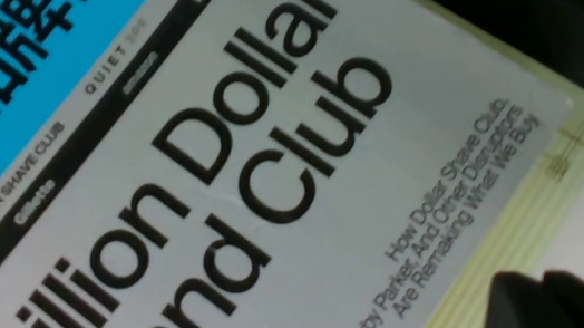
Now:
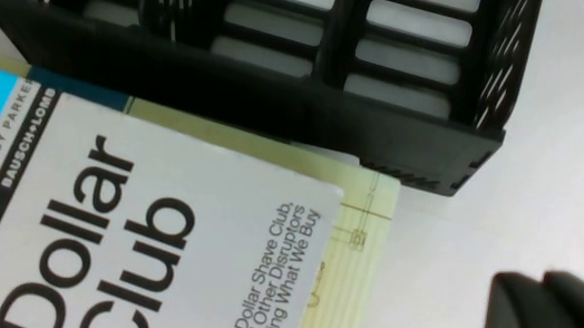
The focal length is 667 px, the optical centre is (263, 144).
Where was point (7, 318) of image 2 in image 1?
[169, 139]
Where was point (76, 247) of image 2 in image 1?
[256, 85]
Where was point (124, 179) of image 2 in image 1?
[323, 25]
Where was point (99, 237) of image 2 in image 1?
[283, 81]
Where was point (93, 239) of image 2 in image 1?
[275, 81]
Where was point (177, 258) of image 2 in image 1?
[362, 126]
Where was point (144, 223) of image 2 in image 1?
[334, 79]
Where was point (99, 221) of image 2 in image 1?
[286, 64]
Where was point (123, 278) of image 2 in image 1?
[299, 131]
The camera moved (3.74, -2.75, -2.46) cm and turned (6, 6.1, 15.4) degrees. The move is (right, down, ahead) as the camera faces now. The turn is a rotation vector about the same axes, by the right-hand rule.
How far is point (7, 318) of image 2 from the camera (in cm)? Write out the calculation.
Match in image 1: (169, 139)
Lens distortion: small
Without the rotation = (169, 139) rotated by (-6, -6.1, -15.4) degrees = (107, 245)
Shift in x = 107 - 7 = 100 px
Pixels from centre = 107 - 263 = -156 px
Depth = (focal length × move right - pixels from centre × move ahead) / shift = (667 × 3.74 - (-156) × (-2.46)) / 100 = (2494.58 - 383.76) / 100 = 2110.82 / 100 = 21.1 cm
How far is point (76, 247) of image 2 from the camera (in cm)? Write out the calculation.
Match in image 1: (256, 85)
Lens distortion: small
Without the rotation = (256, 85) rotated by (-6, -6.1, -15.4) degrees = (179, 168)
Shift in x = 179 - 76 = 103 px
Pixels from centre = 179 - 263 = -84 px
Depth = (focal length × move right - pixels from centre × move ahead) / shift = (667 × 3.74 - (-84) × (-2.46)) / 103 = (2494.58 - 206.64) / 103 = 2287.94 / 103 = 22.2 cm
